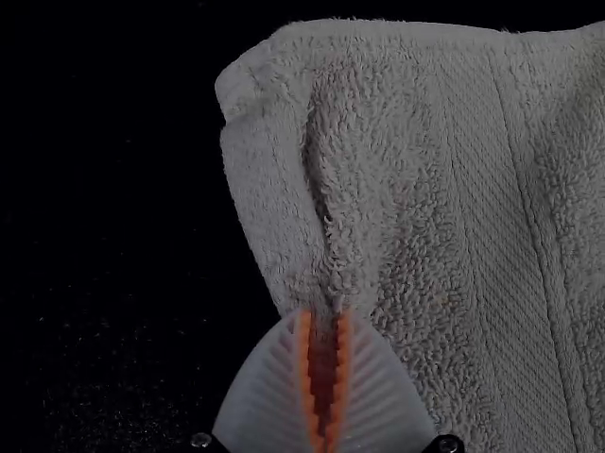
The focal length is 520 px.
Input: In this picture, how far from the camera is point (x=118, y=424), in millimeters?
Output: From the lens, point (x=118, y=424) is about 109 millimeters away.
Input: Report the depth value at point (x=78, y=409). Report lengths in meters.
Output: Point (x=78, y=409) sits 0.109 meters from the camera.
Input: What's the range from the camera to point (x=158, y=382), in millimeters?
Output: The estimated depth of point (x=158, y=382) from the camera is 112 millimeters.
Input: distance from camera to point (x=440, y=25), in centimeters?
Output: In camera coordinates, point (x=440, y=25) has a depth of 13.6 centimeters.
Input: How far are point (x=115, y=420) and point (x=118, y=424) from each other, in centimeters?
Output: The real-world distance between point (x=115, y=420) and point (x=118, y=424) is approximately 0.1 centimeters.
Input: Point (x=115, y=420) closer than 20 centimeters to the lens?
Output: yep
